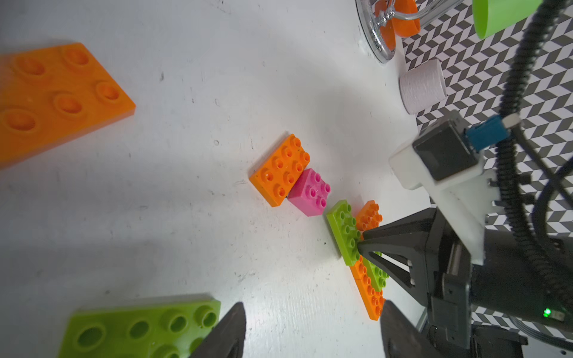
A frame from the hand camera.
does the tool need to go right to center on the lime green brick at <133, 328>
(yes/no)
No
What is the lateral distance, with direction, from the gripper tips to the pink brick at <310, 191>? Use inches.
Right 0.4 inches
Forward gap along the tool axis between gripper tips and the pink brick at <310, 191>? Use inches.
Around 4.0 inches
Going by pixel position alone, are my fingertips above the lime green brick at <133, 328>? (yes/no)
Yes
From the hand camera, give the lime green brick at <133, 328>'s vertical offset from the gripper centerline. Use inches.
Down 0.5 inches
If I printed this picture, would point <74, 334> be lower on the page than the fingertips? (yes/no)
Yes
